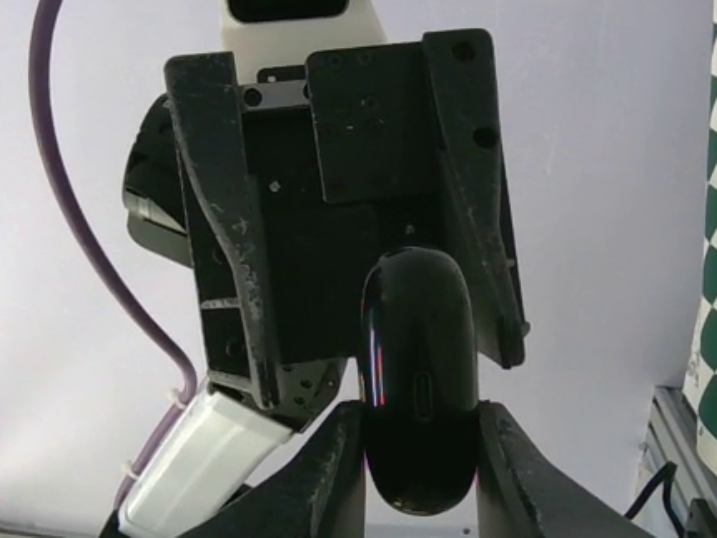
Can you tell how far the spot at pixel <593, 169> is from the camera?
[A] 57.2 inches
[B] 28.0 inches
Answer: [B]
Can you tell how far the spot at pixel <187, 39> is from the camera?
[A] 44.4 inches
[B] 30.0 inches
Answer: [B]
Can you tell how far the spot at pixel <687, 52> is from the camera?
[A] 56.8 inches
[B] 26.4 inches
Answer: [B]
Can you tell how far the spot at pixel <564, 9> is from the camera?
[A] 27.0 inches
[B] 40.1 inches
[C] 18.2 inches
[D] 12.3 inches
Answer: [A]
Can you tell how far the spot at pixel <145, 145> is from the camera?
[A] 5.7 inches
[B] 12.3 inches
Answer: [B]
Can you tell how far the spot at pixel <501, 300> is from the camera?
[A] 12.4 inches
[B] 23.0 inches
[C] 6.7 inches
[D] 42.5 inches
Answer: [C]
